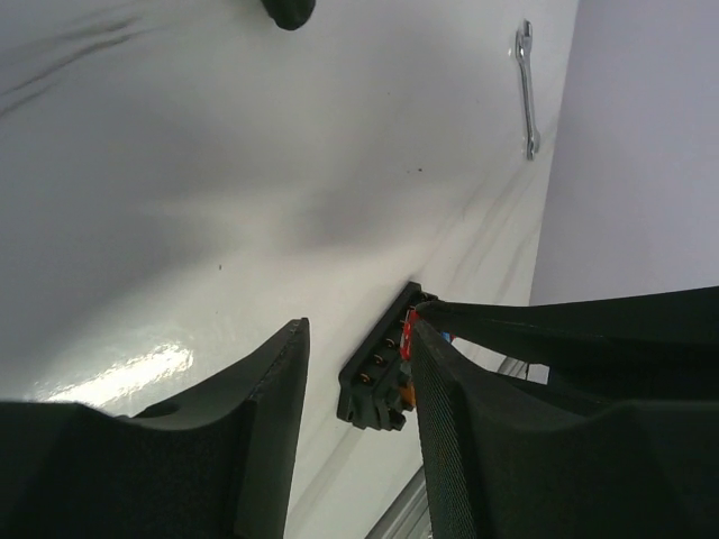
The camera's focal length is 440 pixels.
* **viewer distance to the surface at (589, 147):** 62.9 cm
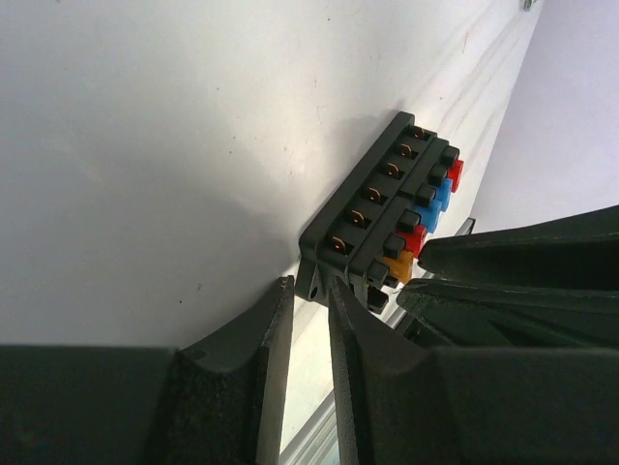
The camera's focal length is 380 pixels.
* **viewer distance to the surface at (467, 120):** 34.2 cm
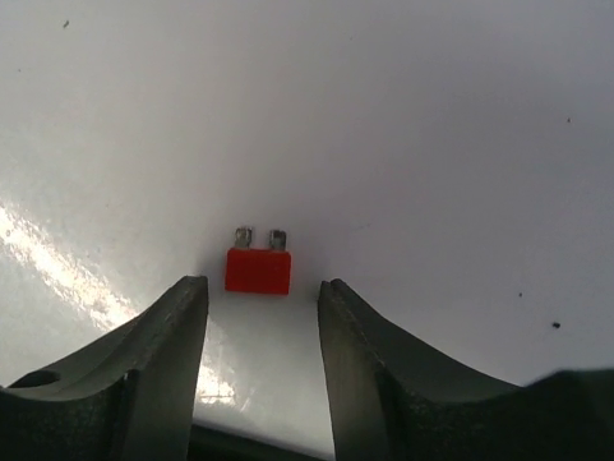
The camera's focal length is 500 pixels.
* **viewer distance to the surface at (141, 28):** 13.1 cm
